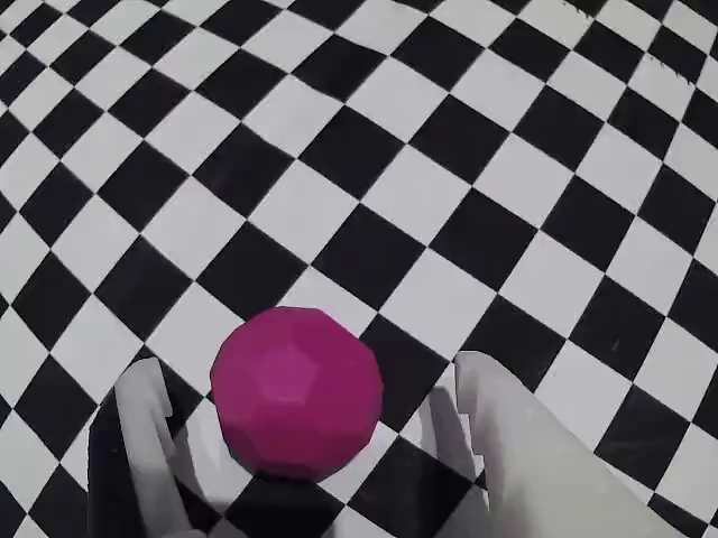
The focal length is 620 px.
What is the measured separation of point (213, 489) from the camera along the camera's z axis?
123mm

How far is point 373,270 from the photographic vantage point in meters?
0.143

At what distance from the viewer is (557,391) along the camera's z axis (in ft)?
0.441

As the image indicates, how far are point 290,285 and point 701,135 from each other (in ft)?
0.416

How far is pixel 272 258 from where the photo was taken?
0.469 ft

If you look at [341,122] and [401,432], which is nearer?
[401,432]

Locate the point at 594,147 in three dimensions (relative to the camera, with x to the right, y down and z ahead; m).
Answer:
(0.052, -0.032, 0.158)

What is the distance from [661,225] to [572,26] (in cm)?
7.1

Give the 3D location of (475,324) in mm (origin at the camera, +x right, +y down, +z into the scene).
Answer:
(16, 14, 140)

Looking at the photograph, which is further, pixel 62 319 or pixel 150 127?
pixel 150 127

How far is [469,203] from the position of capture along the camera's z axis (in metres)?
0.150

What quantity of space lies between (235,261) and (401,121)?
0.183 ft

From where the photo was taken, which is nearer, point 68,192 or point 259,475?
point 259,475

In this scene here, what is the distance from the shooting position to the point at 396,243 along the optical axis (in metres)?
0.146

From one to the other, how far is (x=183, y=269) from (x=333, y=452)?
0.206 ft

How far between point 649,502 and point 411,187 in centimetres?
9.8

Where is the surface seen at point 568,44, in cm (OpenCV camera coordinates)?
(5.0, -6.7, 17.1)

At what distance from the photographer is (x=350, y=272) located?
143mm

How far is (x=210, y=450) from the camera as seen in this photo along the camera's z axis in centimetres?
12.6

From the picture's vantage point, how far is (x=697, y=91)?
0.556 ft
